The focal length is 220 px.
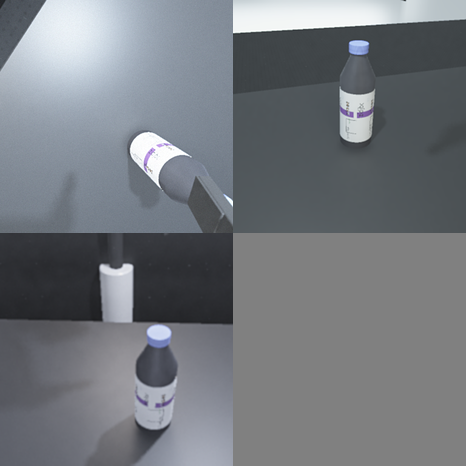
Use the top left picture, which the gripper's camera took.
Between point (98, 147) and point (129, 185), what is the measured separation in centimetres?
10.3

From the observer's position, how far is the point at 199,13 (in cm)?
38.6

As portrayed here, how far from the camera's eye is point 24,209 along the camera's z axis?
36.7 cm

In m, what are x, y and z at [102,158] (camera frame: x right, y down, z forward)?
(-0.026, 0.074, 0.393)

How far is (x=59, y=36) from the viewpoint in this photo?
0.321 meters

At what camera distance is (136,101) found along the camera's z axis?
0.388m

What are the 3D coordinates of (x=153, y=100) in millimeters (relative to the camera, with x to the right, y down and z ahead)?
(64, -29, 398)

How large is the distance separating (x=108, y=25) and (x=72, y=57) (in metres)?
0.074

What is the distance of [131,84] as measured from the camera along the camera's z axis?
0.377m

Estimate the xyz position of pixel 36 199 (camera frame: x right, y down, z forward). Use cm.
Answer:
(-14.0, 14.5, 37.0)

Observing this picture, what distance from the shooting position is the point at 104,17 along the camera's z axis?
33.6 cm

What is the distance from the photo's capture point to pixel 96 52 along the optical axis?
13.58 inches

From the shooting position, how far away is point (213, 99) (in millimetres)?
438

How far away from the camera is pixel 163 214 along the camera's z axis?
0.469m

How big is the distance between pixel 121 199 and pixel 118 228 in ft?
0.215

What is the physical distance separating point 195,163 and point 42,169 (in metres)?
0.236
